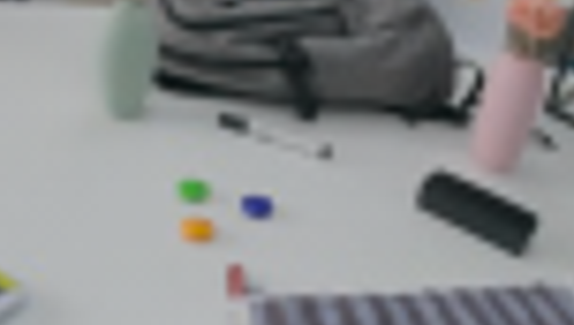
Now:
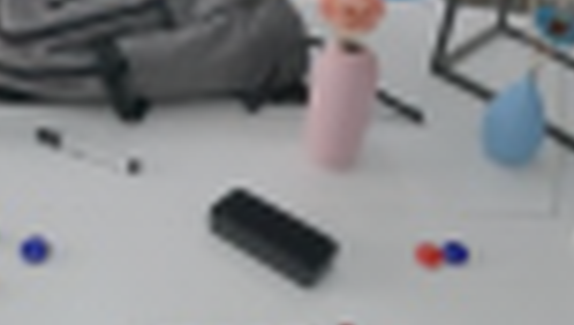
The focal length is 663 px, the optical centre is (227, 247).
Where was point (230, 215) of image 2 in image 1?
[441, 190]
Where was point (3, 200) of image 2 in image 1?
[201, 167]
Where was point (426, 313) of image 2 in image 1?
out of view
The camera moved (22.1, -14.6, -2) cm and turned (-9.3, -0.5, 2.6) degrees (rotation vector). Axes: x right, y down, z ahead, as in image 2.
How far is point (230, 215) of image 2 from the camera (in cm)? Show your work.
Same point in image 1: (441, 190)
Lens distortion: too large to triangulate
Depth by eye ≈ 66.9 cm
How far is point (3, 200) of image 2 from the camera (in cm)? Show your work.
Same point in image 1: (201, 167)
Lens distortion: too large to triangulate
Depth by eye ≈ 70.7 cm
